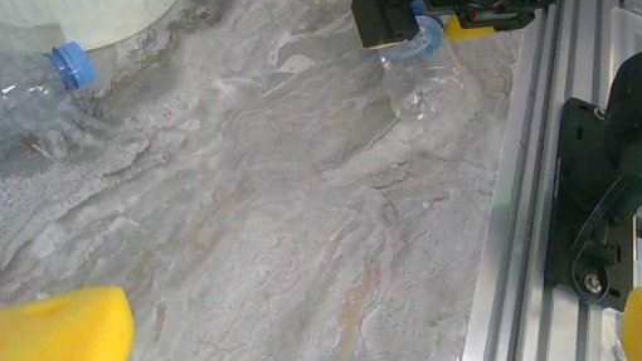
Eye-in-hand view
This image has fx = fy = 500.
<question>Is the blue-capped bottle at (10, 97) less than 0.2 meters from the gripper's fingertips? Reply YES or NO.</question>
<answer>NO</answer>
<question>What distance is the aluminium rail at (526, 244) from the robot's fingertips in m? Just the number.</question>
<answer>0.337</answer>
